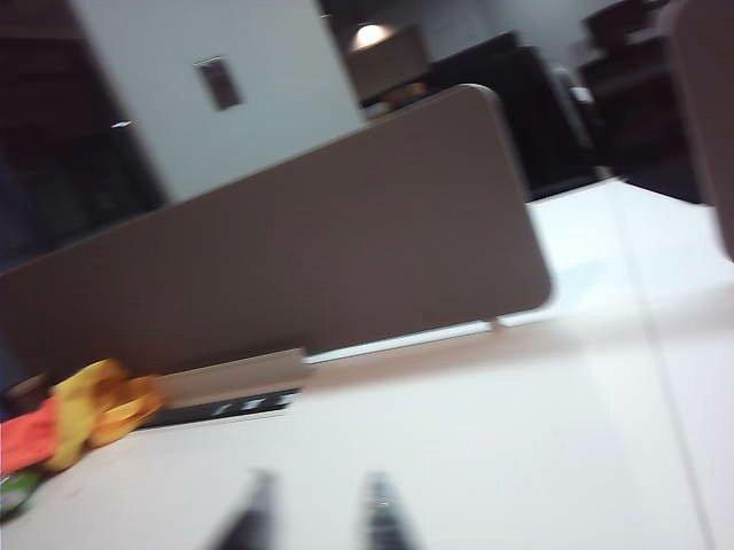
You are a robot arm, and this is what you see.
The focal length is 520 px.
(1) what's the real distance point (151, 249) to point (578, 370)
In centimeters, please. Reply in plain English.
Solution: 71.9 cm
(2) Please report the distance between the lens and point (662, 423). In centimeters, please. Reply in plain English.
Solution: Looks like 48.4 cm.
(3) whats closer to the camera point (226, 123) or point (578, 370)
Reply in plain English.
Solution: Point (578, 370) is closer.
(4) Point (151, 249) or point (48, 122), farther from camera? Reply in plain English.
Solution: The more distant is point (48, 122).
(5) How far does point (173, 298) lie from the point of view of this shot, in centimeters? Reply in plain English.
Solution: Approximately 95.3 cm.
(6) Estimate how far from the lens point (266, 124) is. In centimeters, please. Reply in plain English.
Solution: Estimated at 255.6 cm.
